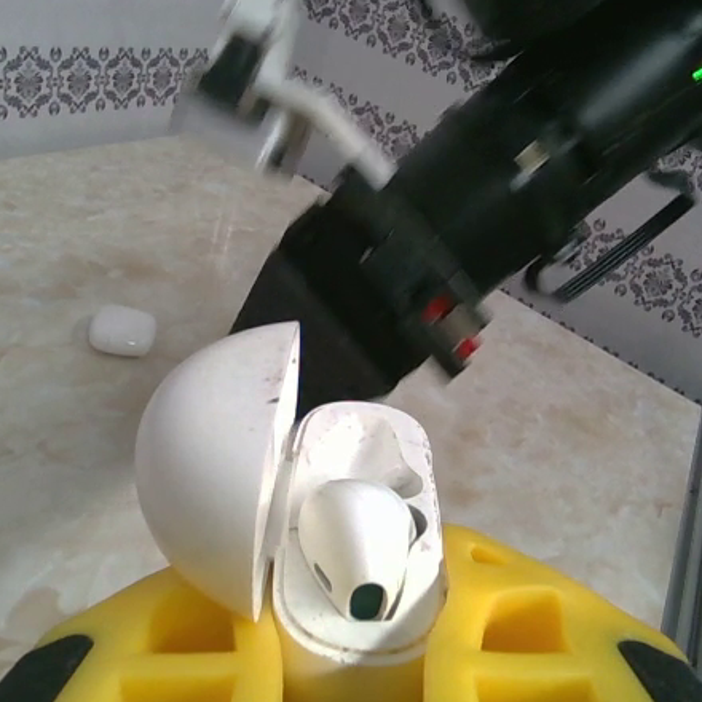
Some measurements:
**Question:** What is the depth value of the charging case at <227, 469>?
Options: 2.8 cm | 4.2 cm | 6.5 cm
**Answer:** 6.5 cm

**Question:** need width of the charging case at <227, 469>
Options: 2.4 cm | 4.1 cm
**Answer:** 4.1 cm

**Question:** What is the distance between the camera and the lid at <217, 421>?
Options: 6.9 cm | 13.8 cm | 27.8 cm
**Answer:** 6.9 cm

